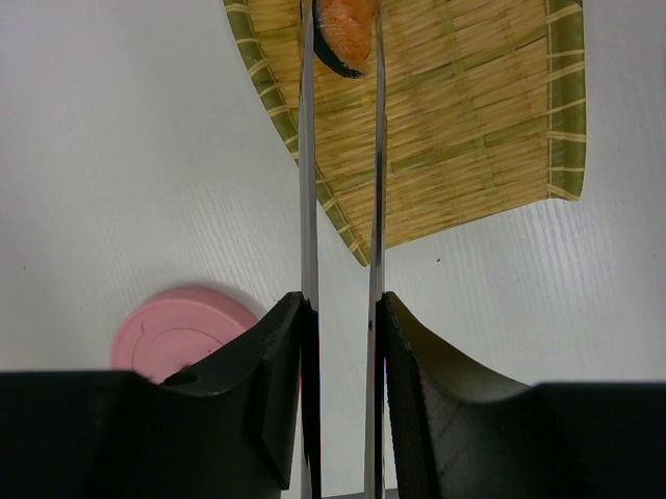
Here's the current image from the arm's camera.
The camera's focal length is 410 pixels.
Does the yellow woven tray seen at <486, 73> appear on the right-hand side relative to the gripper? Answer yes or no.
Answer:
yes
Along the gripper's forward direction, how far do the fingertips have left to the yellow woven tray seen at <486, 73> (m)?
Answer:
0.134
